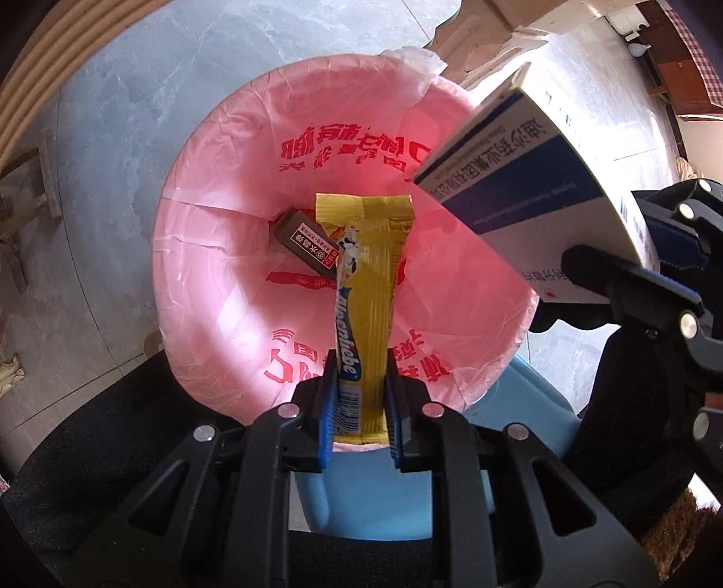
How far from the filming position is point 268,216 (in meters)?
0.299

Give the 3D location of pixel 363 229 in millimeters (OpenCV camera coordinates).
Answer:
(0, -22, 99)

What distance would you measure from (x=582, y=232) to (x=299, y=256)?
339mm

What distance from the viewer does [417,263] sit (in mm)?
316

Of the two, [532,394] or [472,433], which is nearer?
[472,433]

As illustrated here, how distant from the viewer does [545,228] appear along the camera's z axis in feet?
0.236

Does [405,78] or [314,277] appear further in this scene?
[314,277]

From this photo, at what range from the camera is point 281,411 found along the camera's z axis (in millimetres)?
77

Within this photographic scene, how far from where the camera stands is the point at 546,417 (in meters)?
0.229

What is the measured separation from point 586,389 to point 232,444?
1026 mm

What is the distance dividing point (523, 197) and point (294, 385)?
188mm

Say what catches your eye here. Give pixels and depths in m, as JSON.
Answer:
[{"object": "light blue stool", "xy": [527, 403], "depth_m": 0.255}, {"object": "small dark box", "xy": [307, 242], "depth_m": 0.358}, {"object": "yellow snack wrapper", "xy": [366, 307], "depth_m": 0.098}, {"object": "pink bag", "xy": [226, 253], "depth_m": 0.204}]

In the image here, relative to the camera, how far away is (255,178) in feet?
0.650

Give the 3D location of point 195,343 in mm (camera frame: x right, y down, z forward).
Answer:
(-96, 30, 138)

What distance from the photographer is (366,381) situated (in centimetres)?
10.1

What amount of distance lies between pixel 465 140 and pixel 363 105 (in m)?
0.140

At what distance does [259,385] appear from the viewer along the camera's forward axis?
6.70 inches

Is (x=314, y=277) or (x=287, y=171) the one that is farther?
(x=314, y=277)
